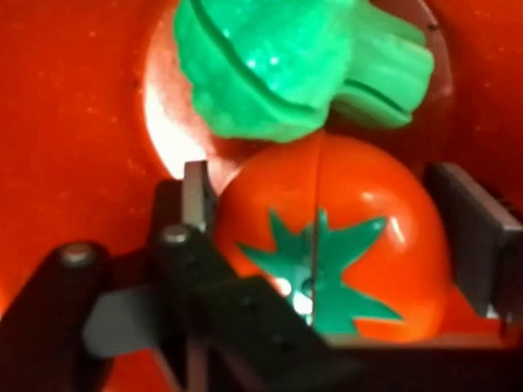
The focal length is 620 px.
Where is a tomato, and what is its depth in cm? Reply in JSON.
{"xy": [326, 217], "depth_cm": 14.1}
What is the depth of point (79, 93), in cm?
19.0
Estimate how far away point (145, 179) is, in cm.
20.3
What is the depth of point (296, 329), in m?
0.091
